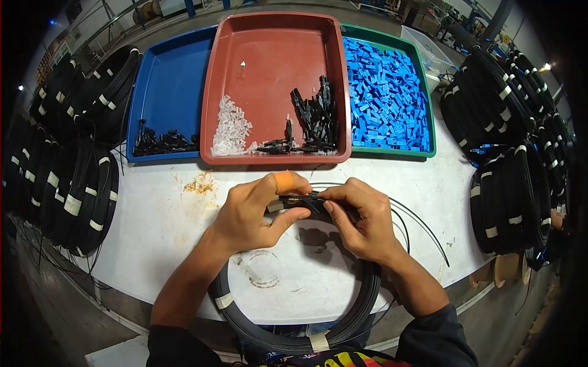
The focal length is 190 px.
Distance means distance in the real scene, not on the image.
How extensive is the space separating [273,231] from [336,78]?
12.49 inches

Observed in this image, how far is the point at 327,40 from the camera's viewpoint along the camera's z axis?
1.090ft

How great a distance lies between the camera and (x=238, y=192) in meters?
0.191

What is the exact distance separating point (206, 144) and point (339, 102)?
0.838ft

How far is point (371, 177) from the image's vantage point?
0.345 meters

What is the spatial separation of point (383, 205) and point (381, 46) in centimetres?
41.7

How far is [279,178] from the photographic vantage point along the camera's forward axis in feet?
0.562

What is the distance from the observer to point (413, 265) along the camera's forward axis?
0.219 metres

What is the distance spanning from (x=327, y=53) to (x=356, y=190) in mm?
327

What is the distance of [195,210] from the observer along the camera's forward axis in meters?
0.311

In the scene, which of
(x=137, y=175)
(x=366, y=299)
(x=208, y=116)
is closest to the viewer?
(x=366, y=299)

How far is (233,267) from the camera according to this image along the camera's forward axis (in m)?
0.283

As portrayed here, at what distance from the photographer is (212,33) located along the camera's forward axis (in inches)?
12.15

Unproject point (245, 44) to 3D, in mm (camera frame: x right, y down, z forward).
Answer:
(-107, -319, 330)

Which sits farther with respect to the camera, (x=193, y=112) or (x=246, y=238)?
(x=193, y=112)

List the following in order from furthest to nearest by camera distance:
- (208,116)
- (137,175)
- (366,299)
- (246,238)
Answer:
1. (137,175)
2. (208,116)
3. (366,299)
4. (246,238)

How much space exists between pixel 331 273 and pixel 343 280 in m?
0.025

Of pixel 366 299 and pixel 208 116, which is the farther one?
pixel 208 116

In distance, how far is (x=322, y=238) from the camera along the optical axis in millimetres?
305

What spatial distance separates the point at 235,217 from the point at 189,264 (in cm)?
11.8

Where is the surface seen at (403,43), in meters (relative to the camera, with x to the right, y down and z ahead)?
(0.301, -0.383, 0.332)

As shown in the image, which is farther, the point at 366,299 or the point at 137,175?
the point at 137,175

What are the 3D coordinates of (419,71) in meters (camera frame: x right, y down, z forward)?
(0.318, -0.286, 0.326)
